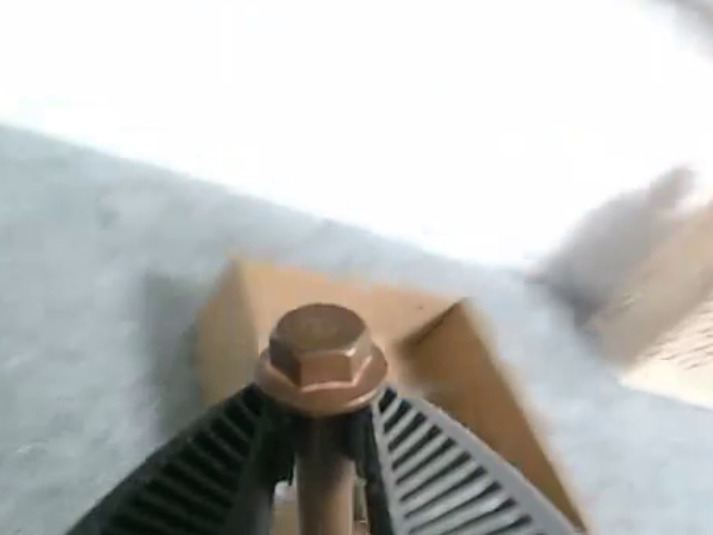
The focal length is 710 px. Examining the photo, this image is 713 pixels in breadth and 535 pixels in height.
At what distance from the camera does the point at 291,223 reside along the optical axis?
1.657 ft

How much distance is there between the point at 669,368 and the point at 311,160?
1.109 feet

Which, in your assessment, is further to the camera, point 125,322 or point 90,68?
point 90,68

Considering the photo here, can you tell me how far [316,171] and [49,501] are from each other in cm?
30.9

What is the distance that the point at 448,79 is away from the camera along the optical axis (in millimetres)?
490

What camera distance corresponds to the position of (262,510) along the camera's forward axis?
0.103 metres

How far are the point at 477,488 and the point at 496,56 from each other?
434mm

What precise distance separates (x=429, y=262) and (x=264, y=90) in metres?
0.200

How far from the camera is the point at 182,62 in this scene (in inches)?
16.99

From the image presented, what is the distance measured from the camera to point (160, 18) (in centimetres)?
41.0

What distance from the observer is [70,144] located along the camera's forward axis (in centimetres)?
43.6

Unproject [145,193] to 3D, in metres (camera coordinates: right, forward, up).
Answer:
(-0.130, 0.439, 0.046)

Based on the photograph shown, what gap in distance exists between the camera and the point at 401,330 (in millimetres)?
425

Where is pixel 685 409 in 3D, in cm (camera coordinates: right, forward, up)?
(29.0, 63.0, -12.5)

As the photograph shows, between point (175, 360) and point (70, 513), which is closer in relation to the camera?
point (70, 513)

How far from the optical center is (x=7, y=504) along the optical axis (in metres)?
0.250

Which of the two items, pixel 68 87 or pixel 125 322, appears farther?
pixel 68 87

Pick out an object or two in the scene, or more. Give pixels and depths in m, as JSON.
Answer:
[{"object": "copper-coloured hex-head bolt", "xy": [321, 355], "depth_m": 0.112}]
